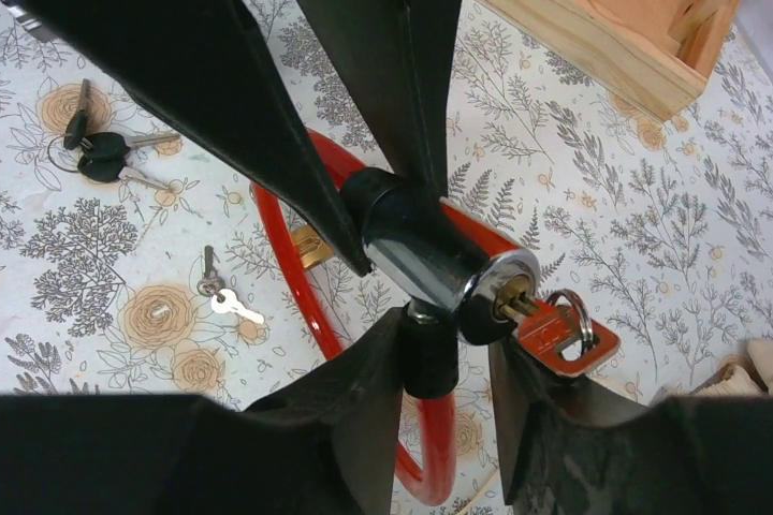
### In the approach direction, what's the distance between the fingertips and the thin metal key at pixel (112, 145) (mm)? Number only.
163

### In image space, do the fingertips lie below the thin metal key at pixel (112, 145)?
yes

